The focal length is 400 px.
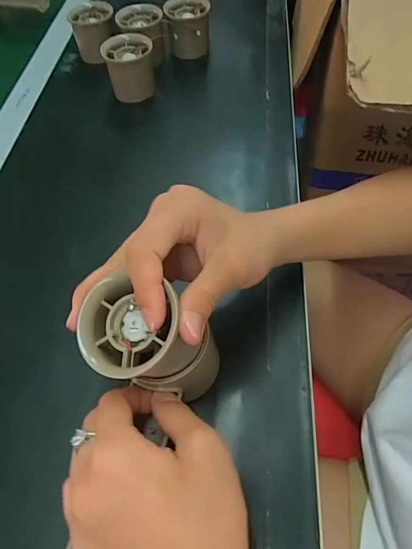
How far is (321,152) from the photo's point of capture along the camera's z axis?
0.504 metres

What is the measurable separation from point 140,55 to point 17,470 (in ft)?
1.347

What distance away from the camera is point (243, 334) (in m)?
0.315

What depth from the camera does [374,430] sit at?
37.4 cm

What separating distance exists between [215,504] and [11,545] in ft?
0.528

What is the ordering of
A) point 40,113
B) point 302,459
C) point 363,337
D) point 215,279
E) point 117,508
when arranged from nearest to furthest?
point 117,508 < point 215,279 < point 302,459 < point 40,113 < point 363,337

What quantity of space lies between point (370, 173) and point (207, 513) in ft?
1.521

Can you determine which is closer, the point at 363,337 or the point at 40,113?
the point at 40,113

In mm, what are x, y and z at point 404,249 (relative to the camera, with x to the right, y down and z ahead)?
(159, -20, 324)

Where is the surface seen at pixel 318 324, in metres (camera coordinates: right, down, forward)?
(0.145, 0.064, 0.522)

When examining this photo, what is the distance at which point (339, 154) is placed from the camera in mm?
504

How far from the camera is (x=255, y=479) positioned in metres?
0.266

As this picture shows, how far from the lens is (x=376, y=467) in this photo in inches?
14.51

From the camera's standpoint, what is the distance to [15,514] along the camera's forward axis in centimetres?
26.7

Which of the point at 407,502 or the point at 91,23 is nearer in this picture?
the point at 407,502

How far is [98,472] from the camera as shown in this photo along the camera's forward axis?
0.595 feet

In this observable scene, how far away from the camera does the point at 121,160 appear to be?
43.8cm

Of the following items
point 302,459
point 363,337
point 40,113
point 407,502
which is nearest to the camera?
point 302,459

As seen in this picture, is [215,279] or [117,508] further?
[215,279]

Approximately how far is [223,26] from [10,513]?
1.937ft

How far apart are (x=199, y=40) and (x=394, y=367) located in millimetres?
441

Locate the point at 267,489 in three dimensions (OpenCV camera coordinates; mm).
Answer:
(39, 138, 264)

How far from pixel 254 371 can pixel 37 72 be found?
477 millimetres
